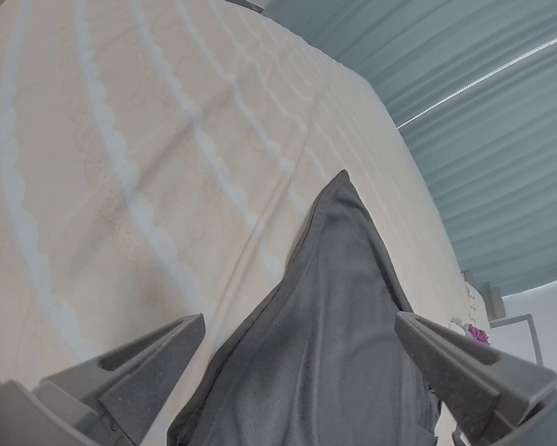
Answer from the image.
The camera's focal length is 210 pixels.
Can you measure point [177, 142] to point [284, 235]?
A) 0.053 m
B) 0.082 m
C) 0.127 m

C

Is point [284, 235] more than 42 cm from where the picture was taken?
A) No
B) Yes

A

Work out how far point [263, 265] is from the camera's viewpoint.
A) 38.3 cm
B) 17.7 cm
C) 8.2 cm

B

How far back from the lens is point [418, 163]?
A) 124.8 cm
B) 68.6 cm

A

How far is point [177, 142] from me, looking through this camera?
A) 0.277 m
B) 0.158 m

B

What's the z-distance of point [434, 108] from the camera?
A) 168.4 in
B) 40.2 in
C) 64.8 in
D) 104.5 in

B

